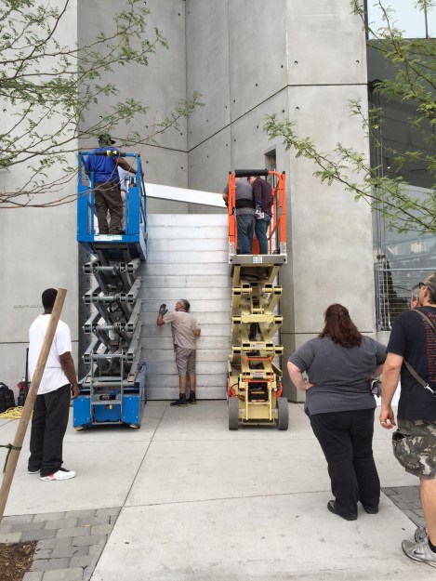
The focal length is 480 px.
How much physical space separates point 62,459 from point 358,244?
20.2 ft

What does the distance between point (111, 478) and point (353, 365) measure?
2.65 m

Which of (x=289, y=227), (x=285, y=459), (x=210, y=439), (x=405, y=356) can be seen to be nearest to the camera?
(x=405, y=356)

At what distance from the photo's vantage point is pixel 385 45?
14.1 feet

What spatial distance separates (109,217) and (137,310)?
1462 mm

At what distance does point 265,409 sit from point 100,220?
3462mm

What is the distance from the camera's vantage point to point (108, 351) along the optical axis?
749 centimetres

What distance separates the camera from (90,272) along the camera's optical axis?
22.3 ft

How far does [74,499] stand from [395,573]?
2.66m

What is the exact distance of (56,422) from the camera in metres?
4.75

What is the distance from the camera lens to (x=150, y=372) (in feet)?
29.8

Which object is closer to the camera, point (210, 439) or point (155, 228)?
point (210, 439)

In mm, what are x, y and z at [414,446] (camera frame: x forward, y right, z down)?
(3102, 1260, 1003)

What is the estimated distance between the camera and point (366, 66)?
30.1 ft

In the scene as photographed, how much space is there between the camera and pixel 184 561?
312cm

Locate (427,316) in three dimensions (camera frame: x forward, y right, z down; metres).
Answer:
(3.15, 1.36, 0.17)

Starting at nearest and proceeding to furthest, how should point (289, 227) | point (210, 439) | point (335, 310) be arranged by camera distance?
point (335, 310)
point (210, 439)
point (289, 227)

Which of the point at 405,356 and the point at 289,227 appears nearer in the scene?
the point at 405,356

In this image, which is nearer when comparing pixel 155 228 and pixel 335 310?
pixel 335 310

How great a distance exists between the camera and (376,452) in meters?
5.66

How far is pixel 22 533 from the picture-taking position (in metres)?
3.55

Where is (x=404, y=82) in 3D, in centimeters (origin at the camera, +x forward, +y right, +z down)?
(427, 165, -184)

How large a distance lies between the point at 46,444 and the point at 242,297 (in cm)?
350
